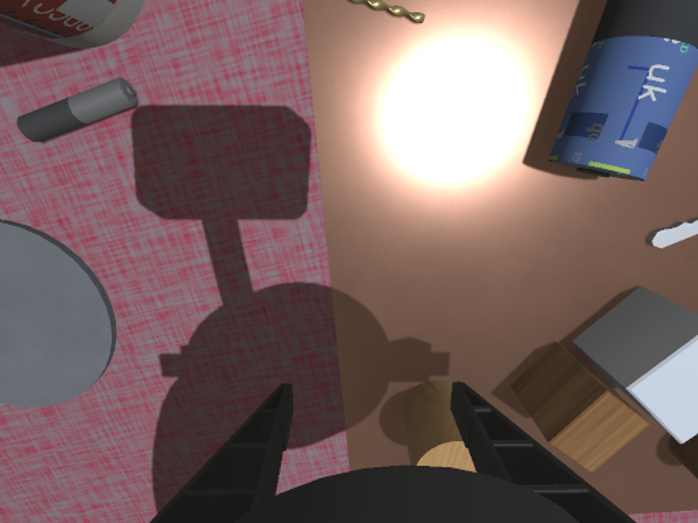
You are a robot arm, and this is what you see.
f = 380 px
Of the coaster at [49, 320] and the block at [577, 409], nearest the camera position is the block.
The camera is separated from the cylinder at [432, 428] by 0.163 meters.
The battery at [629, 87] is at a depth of 0.124 meters.
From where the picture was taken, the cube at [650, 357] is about 0.150 meters away.
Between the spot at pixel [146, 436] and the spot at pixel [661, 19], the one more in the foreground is the spot at pixel [661, 19].
